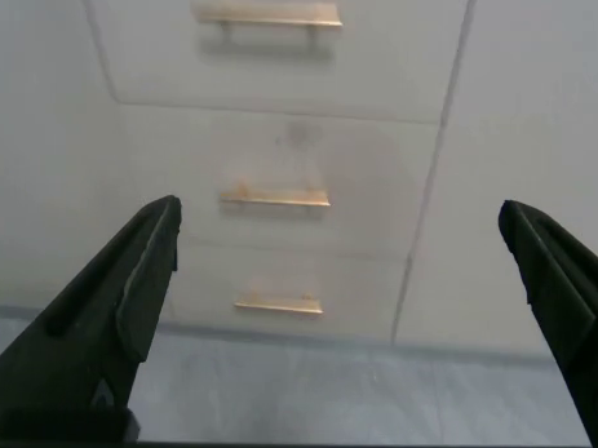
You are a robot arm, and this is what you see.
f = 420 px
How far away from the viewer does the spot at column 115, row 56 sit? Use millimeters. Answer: 482 mm.
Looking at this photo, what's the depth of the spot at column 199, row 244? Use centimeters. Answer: 67.4 cm.
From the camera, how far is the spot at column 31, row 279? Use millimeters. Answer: 788 mm.
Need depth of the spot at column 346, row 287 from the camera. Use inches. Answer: 28.2 in.
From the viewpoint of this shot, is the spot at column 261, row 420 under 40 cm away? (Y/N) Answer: N.
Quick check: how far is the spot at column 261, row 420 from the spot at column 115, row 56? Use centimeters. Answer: 59.9 cm.
